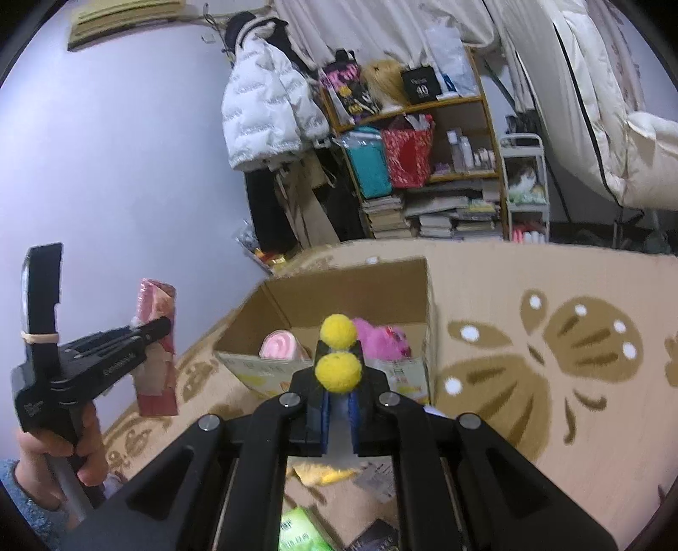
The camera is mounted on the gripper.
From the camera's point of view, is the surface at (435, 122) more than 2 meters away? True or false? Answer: false
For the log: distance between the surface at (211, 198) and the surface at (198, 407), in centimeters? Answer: 114.4 centimeters
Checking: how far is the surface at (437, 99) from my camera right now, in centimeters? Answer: 80.1 centimeters
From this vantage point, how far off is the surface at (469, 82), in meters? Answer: 0.692 meters
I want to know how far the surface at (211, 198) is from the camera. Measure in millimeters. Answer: 1196 millimeters
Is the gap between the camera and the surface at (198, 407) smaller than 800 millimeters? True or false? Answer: true
